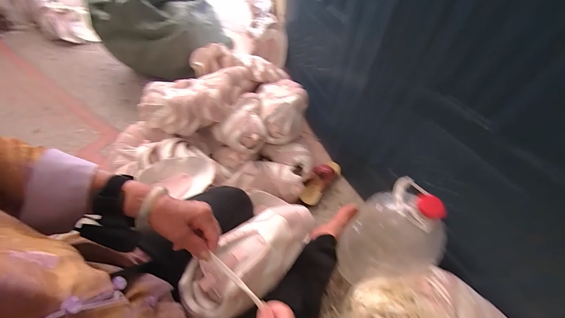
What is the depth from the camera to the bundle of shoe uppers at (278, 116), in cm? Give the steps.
Opposite edges: (282, 79), (282, 144)
True size across the view ≈ 25.7 cm
Apparent size = 144 - 79 = 65 px
Focal length ≈ 240 px
Depth = focal length × true size / apparent size = 240 × 25.7 / 65 = 94.9 cm
